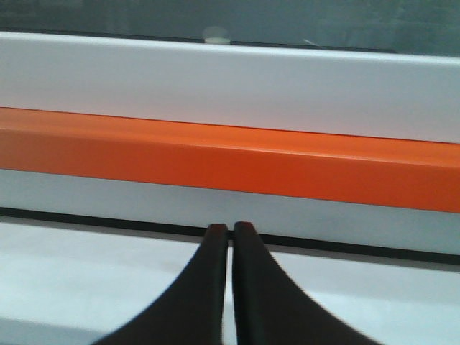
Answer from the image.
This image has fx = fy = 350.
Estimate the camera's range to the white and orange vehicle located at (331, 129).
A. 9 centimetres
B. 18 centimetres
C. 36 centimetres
B. 18 centimetres
